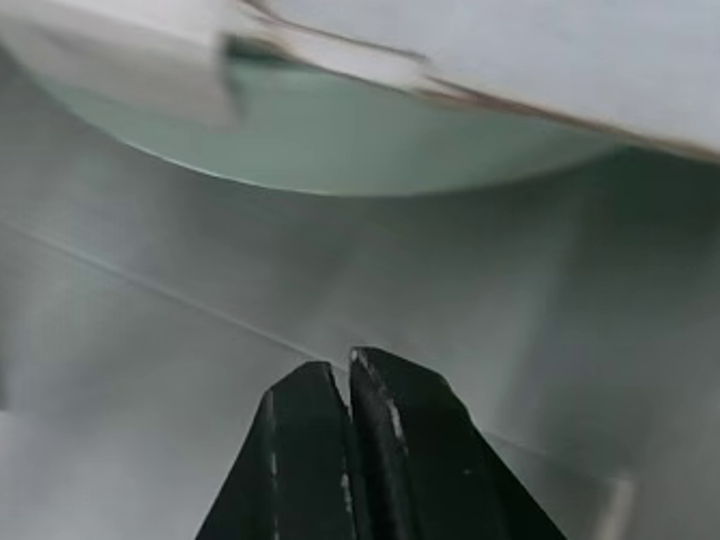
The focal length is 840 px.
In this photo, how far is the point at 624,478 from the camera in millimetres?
132

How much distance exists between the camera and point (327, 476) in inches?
2.72

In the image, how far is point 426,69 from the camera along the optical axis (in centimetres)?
6.7

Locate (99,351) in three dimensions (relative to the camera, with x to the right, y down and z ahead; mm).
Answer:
(-48, 15, 150)

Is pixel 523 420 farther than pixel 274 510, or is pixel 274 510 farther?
pixel 523 420

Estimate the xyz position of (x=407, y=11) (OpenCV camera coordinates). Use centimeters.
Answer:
(0.4, -2.1, 7.0)

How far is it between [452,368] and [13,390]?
7.8 cm

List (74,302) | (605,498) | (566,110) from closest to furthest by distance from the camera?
1. (566,110)
2. (605,498)
3. (74,302)

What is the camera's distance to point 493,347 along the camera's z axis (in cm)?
14.5

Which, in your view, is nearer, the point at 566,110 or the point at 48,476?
the point at 566,110

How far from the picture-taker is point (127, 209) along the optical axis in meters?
0.162

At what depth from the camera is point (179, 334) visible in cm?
15.1

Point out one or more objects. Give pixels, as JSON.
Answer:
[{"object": "pale green fan", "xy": [314, 136]}]

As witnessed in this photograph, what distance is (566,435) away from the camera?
136 mm

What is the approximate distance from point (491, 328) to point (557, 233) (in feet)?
0.069

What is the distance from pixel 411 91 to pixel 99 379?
0.100 meters

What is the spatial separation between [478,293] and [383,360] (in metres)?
0.062

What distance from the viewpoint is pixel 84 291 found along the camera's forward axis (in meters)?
0.156
